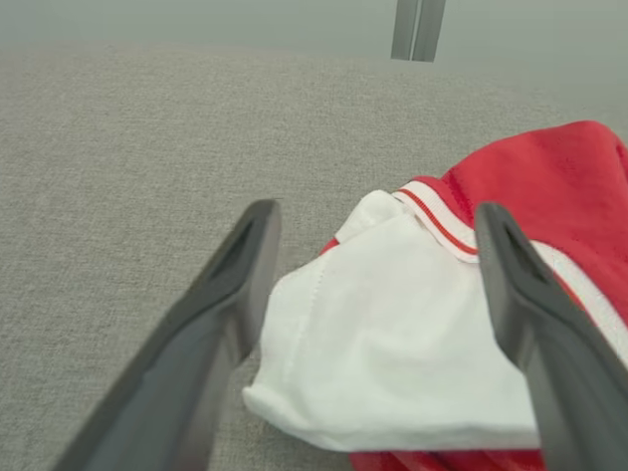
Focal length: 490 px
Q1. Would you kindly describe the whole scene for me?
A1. A crumpled red and white piece of fabric, which looks like a garment, lies on a grey textured surface. Two dark grey gripper fingers reach in from the bottom of the view, and a short section of a grey post is visible at the top.

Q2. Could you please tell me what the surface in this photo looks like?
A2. It is a flat, grey surface with a fine, fabric-like texture.

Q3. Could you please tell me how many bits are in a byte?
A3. Eight bits.

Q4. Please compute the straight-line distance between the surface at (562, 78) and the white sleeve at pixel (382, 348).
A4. ~37.4 centimetres

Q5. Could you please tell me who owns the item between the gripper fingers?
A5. I can't tell that from the photo.

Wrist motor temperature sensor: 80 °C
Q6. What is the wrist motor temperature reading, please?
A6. 80 °C

